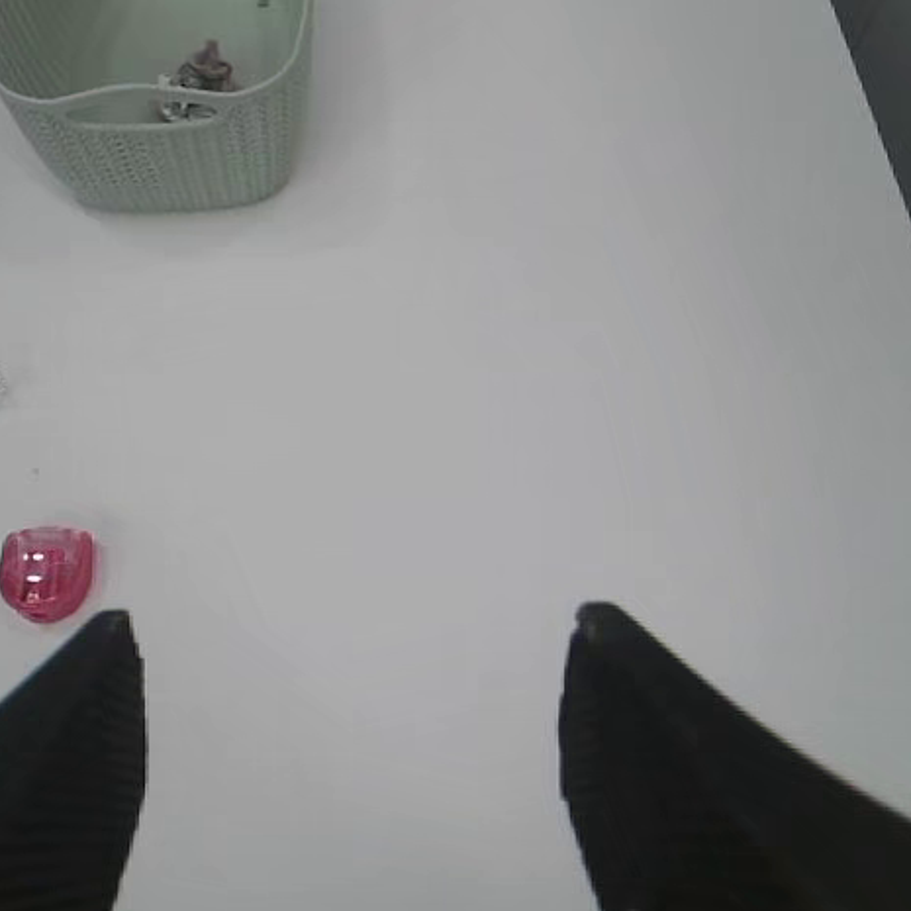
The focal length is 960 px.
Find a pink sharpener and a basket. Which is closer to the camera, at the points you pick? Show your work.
Pink sharpener: pixel (46, 569), depth ≈ 41.3 cm
Basket: pixel (81, 67), depth ≈ 56.4 cm
Compare the depths: 41.3 < 56.4
Closer: pink sharpener
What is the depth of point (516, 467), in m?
0.449
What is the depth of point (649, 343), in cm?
47.7
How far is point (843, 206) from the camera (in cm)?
51.1
